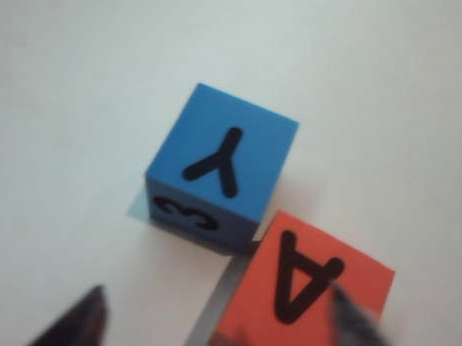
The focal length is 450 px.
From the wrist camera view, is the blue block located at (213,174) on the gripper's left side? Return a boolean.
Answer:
true
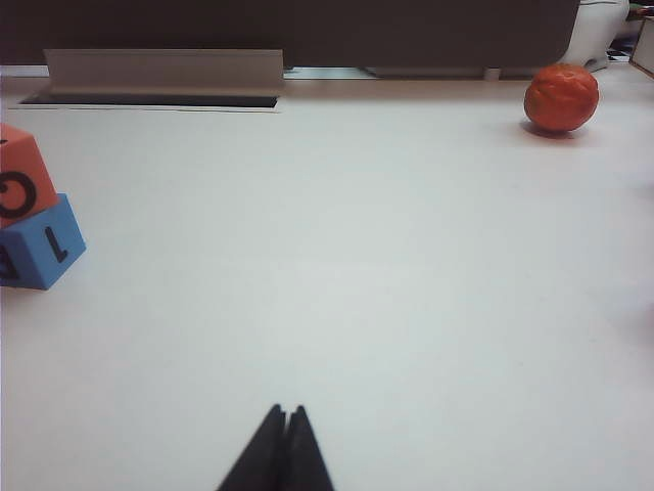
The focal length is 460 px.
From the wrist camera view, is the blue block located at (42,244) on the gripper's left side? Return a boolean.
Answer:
true
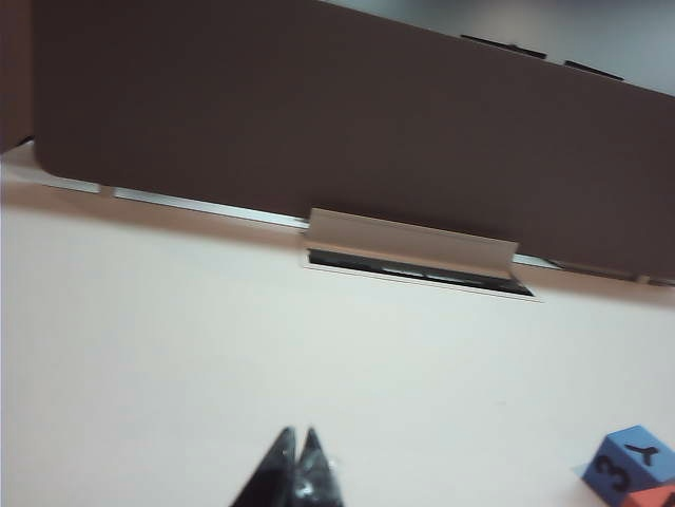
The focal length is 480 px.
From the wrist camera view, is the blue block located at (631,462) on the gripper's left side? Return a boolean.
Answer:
false
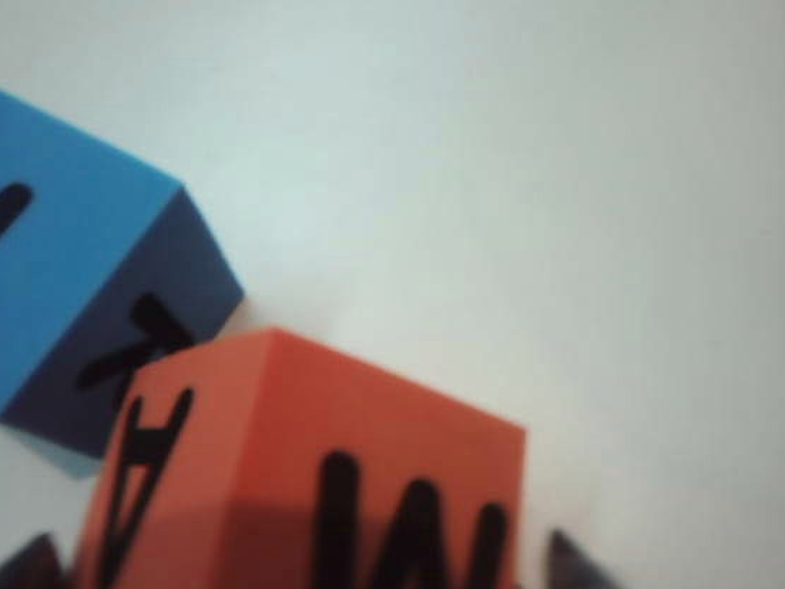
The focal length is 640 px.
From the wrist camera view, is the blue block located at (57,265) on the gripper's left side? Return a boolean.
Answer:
true
